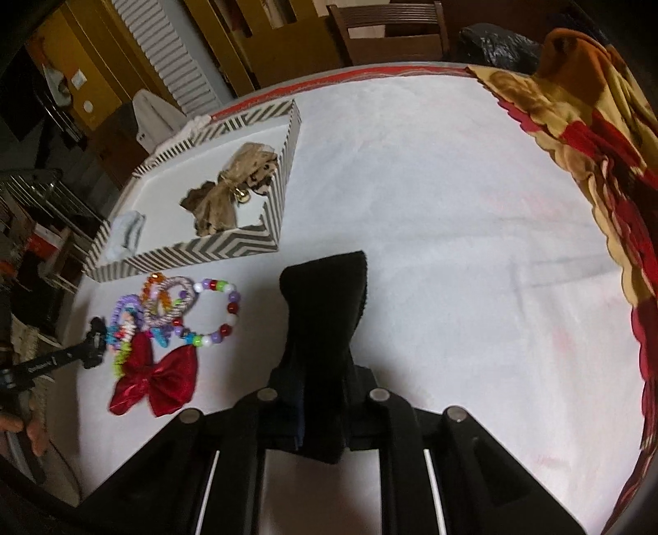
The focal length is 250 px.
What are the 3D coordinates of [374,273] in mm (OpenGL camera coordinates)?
(40, 6, -173)

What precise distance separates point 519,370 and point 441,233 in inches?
4.49

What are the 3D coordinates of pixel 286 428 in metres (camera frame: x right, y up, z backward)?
(-0.009, -0.043, -0.065)

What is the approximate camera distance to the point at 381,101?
0.29 meters

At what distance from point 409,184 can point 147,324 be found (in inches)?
11.08

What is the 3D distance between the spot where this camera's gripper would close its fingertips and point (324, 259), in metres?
0.05

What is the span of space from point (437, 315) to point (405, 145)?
18.6 cm

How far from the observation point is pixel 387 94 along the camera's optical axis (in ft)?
0.96

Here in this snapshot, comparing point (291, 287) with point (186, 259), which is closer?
point (291, 287)

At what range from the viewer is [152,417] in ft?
0.54

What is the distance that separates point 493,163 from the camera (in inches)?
7.40

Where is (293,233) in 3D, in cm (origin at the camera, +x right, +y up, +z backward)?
(-2.0, 4.0, -20.9)

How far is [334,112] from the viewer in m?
0.30

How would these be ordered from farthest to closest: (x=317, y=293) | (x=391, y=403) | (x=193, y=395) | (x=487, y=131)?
(x=487, y=131), (x=193, y=395), (x=317, y=293), (x=391, y=403)

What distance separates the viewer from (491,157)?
192 millimetres

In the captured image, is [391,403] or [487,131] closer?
[391,403]

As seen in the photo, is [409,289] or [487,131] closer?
[409,289]

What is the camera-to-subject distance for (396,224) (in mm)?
186

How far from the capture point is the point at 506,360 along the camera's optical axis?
4.74 inches

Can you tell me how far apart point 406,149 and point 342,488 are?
295 mm

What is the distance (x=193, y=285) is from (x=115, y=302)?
15.6 centimetres

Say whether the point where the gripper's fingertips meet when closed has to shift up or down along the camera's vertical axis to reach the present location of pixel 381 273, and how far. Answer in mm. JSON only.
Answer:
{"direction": "up", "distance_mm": 42}

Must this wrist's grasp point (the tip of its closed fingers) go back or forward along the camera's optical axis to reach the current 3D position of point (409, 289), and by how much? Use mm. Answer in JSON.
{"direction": "forward", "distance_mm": 32}

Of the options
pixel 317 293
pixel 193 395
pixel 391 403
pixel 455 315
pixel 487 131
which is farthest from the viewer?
pixel 487 131

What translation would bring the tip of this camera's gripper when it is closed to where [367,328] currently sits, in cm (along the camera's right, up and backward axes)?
(3.1, 0.6, -2.8)

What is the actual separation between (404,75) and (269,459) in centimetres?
55.8

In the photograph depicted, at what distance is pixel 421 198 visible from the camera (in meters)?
0.19
